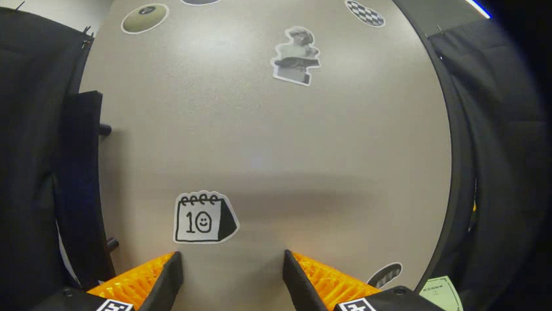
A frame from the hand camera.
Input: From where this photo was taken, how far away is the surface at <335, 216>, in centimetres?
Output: 15.1 centimetres
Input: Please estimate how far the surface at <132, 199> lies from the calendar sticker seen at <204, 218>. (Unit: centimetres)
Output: 5.6 centimetres
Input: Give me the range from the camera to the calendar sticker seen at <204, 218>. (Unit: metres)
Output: 0.133 metres
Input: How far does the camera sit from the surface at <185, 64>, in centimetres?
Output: 13.4 centimetres
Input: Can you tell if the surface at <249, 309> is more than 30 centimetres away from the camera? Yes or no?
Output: No
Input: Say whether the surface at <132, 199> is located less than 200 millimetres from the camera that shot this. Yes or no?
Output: Yes
